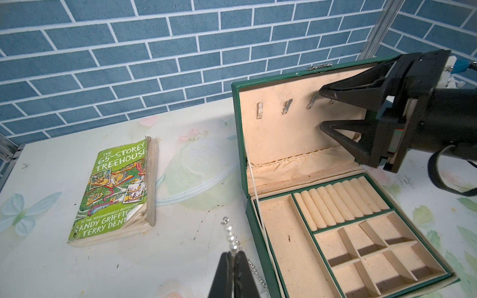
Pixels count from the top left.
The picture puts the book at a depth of 29 centimeters.
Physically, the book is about 19 centimeters in length.
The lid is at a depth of 28 centimeters.
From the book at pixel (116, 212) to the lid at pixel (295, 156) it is 32 centimeters.
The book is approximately 13 centimeters in width.
